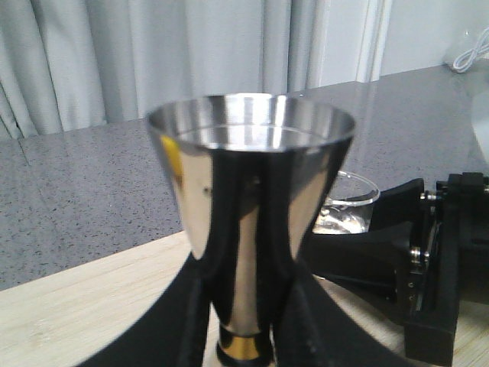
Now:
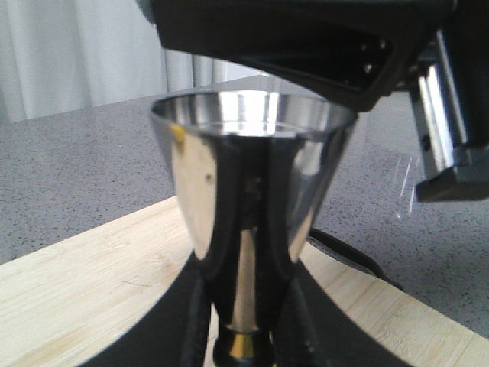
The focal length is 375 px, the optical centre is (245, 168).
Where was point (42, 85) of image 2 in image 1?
[154, 85]
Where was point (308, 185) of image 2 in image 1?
moved
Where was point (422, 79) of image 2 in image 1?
out of view
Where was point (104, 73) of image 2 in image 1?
[206, 75]
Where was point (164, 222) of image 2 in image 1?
hidden
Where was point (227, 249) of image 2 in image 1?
on the gripper
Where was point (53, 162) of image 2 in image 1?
hidden
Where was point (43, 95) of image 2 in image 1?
[154, 95]
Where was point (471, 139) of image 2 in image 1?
out of view
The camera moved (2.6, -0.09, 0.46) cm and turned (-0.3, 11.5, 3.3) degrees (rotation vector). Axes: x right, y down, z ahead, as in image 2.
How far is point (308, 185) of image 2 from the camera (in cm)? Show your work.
In image 1: it moved, so can't triangulate
Depth ≈ 7.0 cm
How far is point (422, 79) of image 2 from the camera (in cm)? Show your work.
In image 1: out of view, so can't triangulate
Depth ≈ 10.7 cm
